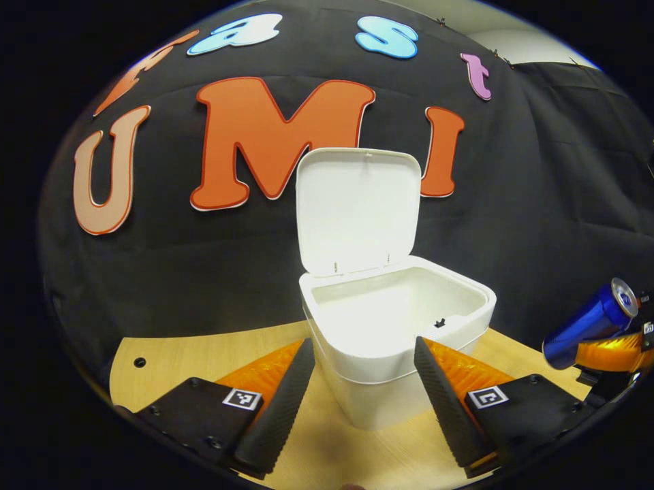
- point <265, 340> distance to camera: 31.7 cm
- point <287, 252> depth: 28.2 cm
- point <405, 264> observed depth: 19.6 cm
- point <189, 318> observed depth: 27.7 cm
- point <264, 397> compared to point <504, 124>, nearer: point <264, 397>
